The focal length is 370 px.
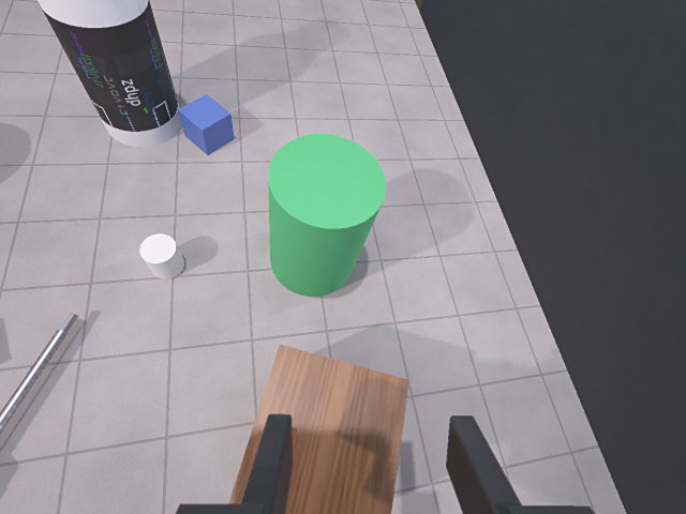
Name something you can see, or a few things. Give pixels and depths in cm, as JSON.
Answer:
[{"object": "cap", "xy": [162, 256], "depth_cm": 20.8}, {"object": "block", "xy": [333, 433], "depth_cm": 14.8}, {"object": "bottle", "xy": [119, 65], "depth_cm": 21.1}, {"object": "cylinder", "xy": [321, 210], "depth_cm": 16.4}]

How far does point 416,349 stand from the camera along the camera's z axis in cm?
23.2

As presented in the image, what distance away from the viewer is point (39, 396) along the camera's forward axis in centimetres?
18.7

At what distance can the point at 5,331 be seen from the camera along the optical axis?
198mm

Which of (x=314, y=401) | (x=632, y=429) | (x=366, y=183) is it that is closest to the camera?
(x=314, y=401)

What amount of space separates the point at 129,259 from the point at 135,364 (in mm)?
66

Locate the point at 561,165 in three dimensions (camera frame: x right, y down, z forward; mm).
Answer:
(756, -318, 1265)

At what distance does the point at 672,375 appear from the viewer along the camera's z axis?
96.5 cm

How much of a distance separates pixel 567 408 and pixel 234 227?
24.6 centimetres

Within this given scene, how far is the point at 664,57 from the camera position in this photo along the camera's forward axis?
172.9 cm

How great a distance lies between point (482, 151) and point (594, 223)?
419 mm

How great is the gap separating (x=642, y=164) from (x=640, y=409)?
91.6 centimetres

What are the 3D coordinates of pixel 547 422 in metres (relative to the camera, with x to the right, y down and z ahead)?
(0.126, 0.102, 0.225)

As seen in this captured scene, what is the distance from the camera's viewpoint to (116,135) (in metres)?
0.26

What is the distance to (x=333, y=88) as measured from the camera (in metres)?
0.33

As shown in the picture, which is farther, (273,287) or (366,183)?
(273,287)

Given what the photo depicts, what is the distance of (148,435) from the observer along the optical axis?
0.19m

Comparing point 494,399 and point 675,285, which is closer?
point 494,399
